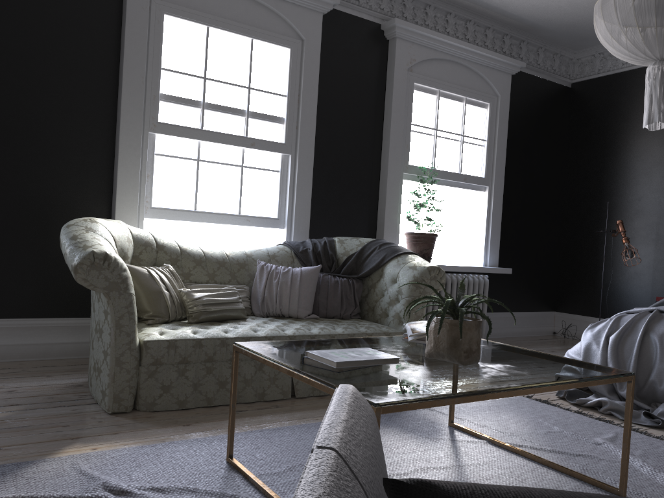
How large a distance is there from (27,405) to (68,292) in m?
1.46

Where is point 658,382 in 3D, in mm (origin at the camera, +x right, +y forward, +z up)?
(2295, 4042, -861)

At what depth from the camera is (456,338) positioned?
2.44 m

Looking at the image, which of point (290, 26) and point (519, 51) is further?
point (519, 51)

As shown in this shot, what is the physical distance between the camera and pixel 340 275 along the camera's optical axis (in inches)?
192

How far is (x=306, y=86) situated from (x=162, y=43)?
140 cm

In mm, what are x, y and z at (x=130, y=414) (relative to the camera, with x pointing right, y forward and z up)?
(-1164, 3312, -888)

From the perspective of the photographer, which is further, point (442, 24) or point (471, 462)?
point (442, 24)

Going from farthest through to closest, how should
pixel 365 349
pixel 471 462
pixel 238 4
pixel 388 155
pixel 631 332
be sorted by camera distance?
pixel 388 155, pixel 238 4, pixel 631 332, pixel 471 462, pixel 365 349

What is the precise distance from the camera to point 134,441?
2885 millimetres

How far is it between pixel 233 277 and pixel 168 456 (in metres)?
2.12

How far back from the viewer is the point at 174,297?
157 inches

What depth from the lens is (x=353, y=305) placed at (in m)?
4.77

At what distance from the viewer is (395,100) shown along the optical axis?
243 inches

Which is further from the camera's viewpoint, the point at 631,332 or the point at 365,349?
the point at 631,332

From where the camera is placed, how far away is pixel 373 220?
247 inches

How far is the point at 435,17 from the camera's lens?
655 cm

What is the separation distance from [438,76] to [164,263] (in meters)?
3.95

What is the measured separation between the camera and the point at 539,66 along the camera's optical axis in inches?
298

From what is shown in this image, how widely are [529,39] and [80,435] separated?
22.7 feet

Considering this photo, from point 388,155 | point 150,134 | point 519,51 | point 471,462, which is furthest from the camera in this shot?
point 519,51

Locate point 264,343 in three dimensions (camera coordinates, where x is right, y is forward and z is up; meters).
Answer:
(-0.32, 2.67, -0.39)

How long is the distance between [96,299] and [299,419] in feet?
4.73
